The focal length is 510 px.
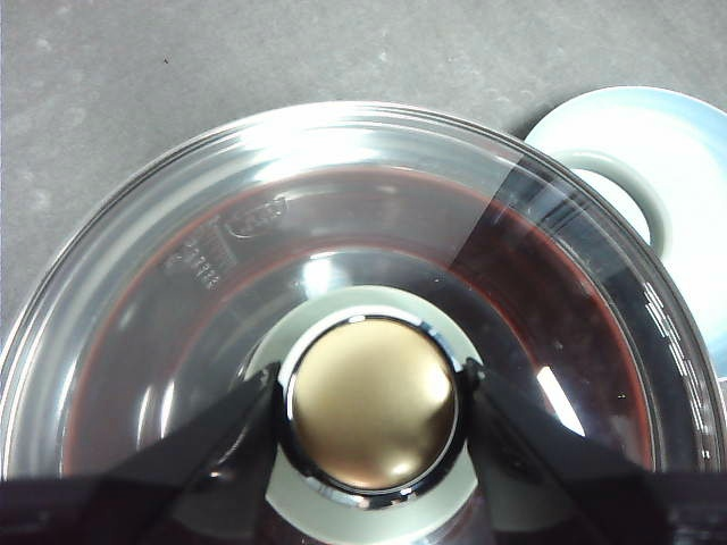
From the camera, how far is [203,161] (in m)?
0.19

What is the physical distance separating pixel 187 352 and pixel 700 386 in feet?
0.63

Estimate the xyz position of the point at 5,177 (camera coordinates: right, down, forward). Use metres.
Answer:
(-0.241, -0.063, 0.340)

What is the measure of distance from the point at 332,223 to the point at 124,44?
0.877ft

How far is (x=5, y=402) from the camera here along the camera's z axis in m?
0.17

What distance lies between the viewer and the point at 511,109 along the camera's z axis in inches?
14.67

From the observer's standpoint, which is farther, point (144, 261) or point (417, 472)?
point (144, 261)

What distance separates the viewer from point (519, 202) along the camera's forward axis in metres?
0.20

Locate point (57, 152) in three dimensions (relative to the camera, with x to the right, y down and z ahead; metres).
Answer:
(-0.210, -0.081, 0.346)

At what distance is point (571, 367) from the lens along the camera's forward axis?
203mm

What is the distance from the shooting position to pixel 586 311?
0.647 ft

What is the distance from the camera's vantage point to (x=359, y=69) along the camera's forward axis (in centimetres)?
37.8

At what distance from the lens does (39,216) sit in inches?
13.07

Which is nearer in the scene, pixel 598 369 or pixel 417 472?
pixel 417 472

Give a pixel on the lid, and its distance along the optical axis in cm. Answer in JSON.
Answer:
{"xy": [342, 261], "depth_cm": 22.5}

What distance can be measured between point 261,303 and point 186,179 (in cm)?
6.3
